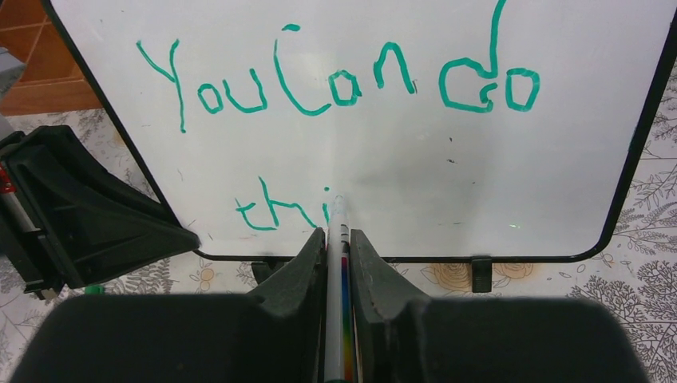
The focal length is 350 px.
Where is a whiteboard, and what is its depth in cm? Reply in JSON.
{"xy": [447, 111], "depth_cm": 17.4}
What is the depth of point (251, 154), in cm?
21.0
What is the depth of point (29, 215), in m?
0.206
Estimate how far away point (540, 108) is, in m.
0.166
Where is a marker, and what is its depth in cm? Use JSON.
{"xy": [339, 367], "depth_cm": 8.3}
